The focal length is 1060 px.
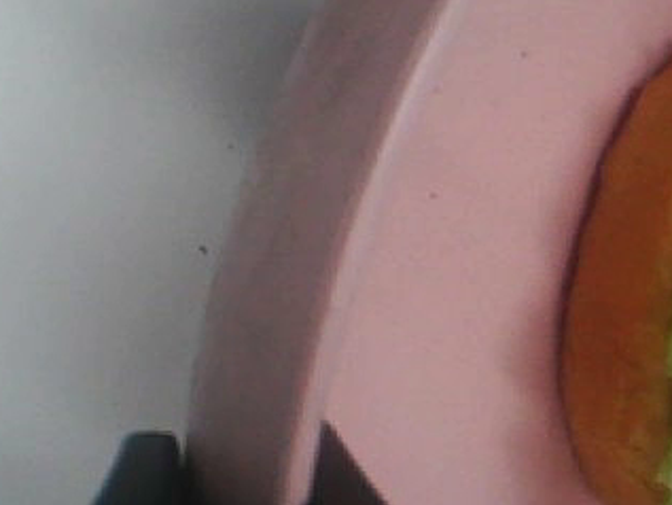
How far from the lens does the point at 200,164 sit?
25.3cm

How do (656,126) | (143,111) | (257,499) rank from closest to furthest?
(257,499)
(656,126)
(143,111)

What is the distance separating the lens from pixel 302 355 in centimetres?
8.5

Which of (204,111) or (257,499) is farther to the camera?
(204,111)

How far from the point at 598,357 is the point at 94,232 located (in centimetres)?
11.9

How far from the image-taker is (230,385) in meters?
0.096

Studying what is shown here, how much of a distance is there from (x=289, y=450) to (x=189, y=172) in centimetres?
16.8

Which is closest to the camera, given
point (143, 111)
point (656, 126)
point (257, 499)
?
point (257, 499)

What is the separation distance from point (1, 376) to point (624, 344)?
13.1 cm

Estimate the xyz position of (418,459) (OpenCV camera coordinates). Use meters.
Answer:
(0.011, 0.027, 0.143)

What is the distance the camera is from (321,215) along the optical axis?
0.086 meters

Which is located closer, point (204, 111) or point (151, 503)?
point (151, 503)

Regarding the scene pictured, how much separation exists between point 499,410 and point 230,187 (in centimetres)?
12.4

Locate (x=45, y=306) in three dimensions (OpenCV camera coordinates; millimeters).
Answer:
(-64, 12, 228)

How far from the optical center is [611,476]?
0.162 meters

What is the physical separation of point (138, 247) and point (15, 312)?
3.4 cm

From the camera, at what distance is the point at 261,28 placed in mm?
259

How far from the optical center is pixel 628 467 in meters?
0.159

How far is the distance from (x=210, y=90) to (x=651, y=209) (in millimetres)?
125

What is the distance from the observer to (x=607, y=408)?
6.27 inches

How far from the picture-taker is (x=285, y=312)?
0.088 metres

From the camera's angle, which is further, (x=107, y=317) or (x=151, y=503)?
(x=107, y=317)

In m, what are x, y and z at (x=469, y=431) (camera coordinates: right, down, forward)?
(0.018, 0.025, 0.150)
